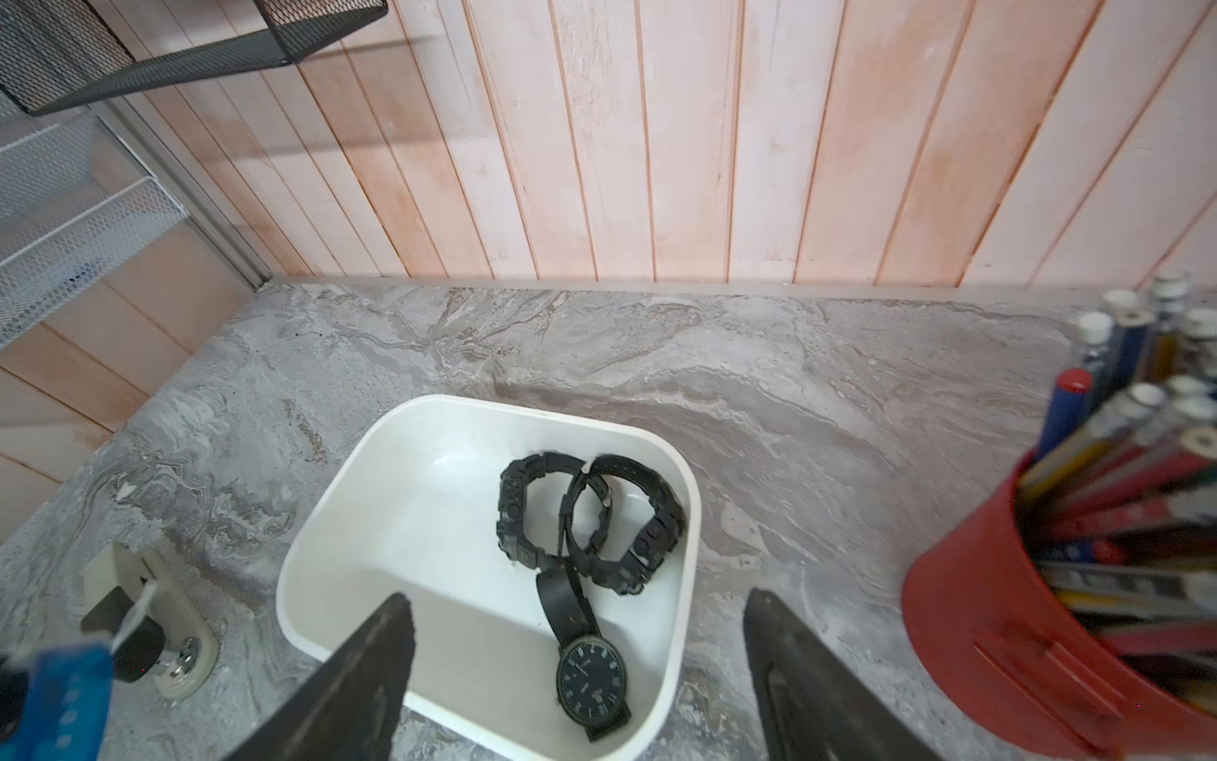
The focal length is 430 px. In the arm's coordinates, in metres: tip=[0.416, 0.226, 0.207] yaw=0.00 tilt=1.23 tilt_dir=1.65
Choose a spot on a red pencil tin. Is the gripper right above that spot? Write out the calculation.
Red pencil tin: pixel (1008, 654)
Spot straight below the gripper: (651, 709)
Error right in the picture ~ 0.143 m
Error up in the picture ~ 0.013 m
Picture right, in the arm's axes = (cos(yaw), sin(yaw)) = (cos(0.00), sin(0.00)) = (1.000, 0.000)
Picture up, in the arm's axes = (-sin(yaw), cos(yaw)) = (0.000, 1.000)
Move = error right * picture right + error up * picture up = 0.143 * (1.000, 0.000) + 0.013 * (0.000, 1.000) = (0.143, 0.013) m
Target = tip + move = (0.416, 0.226) + (0.143, 0.013) = (0.559, 0.239) m
Length of the move = sqrt(0.143**2 + 0.013**2) = 0.144 m
Lined up (within 0.02 m)? 0.144 >= 0.02, so no
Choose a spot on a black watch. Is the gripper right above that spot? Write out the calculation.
Black watch: pixel (589, 659)
Spot straight below the gripper: (651, 709)
Error right in the picture ~ -0.037 m
Error up in the picture ~ 0.028 m
Picture right, in the arm's axes = (cos(yaw), sin(yaw)) = (cos(0.00), sin(0.00)) = (1.000, 0.000)
Picture up, in the arm's axes = (-sin(yaw), cos(yaw)) = (0.000, 1.000)
Move = error right * picture right + error up * picture up = -0.037 * (1.000, 0.000) + 0.028 * (0.000, 1.000) = (-0.037, 0.028) m
Target = tip + move = (0.416, 0.226) + (-0.037, 0.028) = (0.379, 0.254) m
Length of the move = sqrt((-0.037)**2 + 0.028**2) = 0.046 m
Lined up (within 0.02 m)? 0.046 >= 0.02, so no
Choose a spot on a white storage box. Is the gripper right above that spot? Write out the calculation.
White storage box: pixel (399, 527)
Spot straight below the gripper: (651, 709)
Error right in the picture ~ -0.186 m
Error up in the picture ~ 0.116 m
Picture right, in the arm's axes = (cos(yaw), sin(yaw)) = (cos(0.00), sin(0.00)) = (1.000, 0.000)
Picture up, in the arm's axes = (-sin(yaw), cos(yaw)) = (0.000, 1.000)
Move = error right * picture right + error up * picture up = -0.186 * (1.000, 0.000) + 0.116 * (0.000, 1.000) = (-0.186, 0.116) m
Target = tip + move = (0.416, 0.226) + (-0.186, 0.116) = (0.230, 0.342) m
Length of the move = sqrt((-0.186)**2 + 0.116**2) = 0.219 m
Lined up (within 0.02 m)? 0.219 >= 0.02, so no
